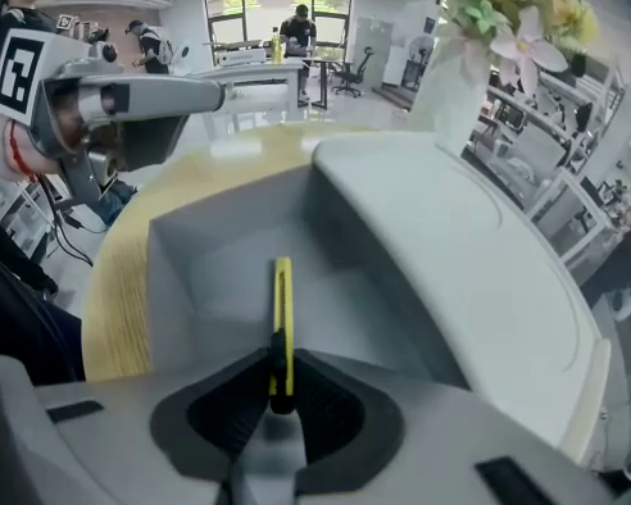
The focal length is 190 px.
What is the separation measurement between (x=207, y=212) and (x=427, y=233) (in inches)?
5.93

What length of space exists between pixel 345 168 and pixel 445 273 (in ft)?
0.309

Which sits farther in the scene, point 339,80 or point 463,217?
point 339,80

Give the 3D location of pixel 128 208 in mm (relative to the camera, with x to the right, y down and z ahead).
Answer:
(-263, -66, 196)

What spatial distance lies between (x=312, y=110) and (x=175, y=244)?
11.488 feet

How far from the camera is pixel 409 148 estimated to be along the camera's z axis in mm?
160

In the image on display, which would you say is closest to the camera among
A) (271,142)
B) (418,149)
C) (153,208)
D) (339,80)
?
(418,149)

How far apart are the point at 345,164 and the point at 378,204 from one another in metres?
0.046

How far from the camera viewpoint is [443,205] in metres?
0.119

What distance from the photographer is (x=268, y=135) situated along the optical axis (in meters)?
0.324

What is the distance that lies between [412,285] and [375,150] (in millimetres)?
114

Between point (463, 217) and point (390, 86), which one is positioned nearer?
point (463, 217)

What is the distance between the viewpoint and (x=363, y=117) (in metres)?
2.799

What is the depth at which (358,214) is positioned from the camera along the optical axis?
0.388 ft

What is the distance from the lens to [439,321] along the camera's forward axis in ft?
0.268

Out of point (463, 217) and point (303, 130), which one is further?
point (303, 130)

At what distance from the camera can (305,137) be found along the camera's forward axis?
1.073 ft

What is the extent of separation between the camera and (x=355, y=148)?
14.5 centimetres

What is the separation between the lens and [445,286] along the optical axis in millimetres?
86

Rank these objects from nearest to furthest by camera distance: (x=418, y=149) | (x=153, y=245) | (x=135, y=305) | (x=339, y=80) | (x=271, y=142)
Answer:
(x=153, y=245)
(x=135, y=305)
(x=418, y=149)
(x=271, y=142)
(x=339, y=80)

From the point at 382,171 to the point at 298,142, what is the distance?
0.780 feet

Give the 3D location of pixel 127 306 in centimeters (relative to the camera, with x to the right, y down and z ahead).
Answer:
(-17.1, 5.1, 12.4)

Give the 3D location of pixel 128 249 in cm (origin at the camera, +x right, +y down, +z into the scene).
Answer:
(-21.1, -0.4, 15.9)
